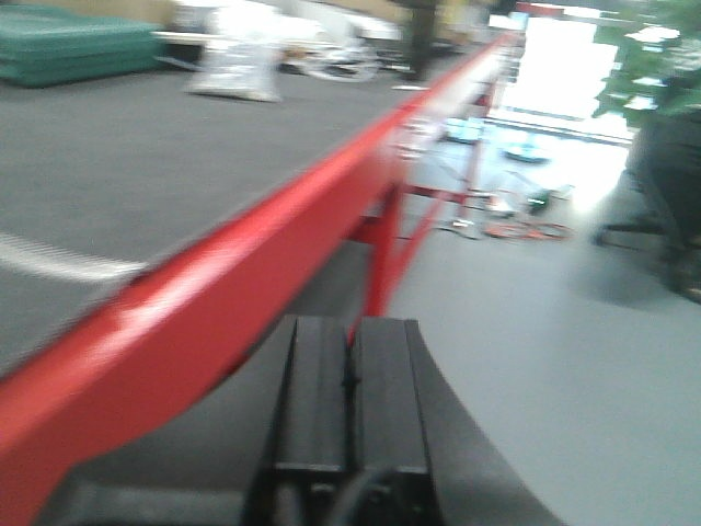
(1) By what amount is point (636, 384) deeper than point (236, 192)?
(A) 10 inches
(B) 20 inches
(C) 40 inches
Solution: (C) 40 inches
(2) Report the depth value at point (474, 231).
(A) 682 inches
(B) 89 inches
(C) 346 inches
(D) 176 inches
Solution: (B) 89 inches
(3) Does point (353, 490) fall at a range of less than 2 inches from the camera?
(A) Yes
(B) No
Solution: (B) No
